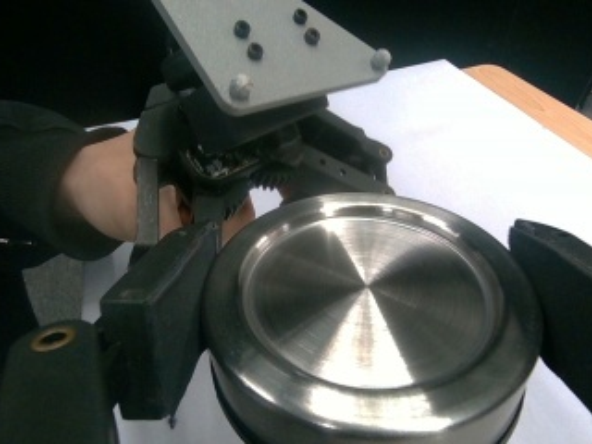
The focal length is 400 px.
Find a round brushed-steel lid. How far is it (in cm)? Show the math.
Pixel: (372, 315)
Endpoints: (204, 319), (539, 317)
Size in pixels = sqrt((539 - 204)^2 + (319 - 317)^2) = 335 px
Actual size: about 6.5 cm
Distance from the camera = focal length * actual size / size in pixels = 400 * 6.5 / 335 = 7.8 cm
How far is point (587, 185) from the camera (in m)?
0.396
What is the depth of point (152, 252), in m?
0.079
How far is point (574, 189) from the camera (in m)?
0.392
